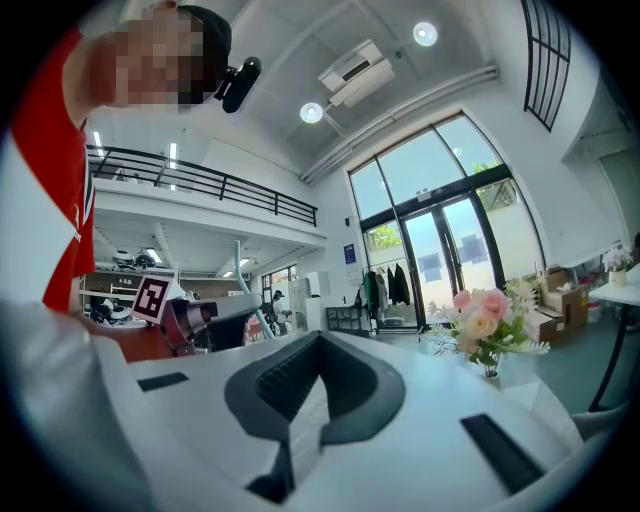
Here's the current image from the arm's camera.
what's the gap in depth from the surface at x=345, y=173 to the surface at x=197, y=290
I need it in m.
1.33

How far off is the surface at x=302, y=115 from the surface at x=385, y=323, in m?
5.14

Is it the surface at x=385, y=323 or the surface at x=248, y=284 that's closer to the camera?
surface at x=385, y=323

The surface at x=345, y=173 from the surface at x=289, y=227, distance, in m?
2.28

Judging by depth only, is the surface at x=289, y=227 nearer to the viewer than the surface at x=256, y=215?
no

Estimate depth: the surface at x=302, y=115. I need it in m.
2.71

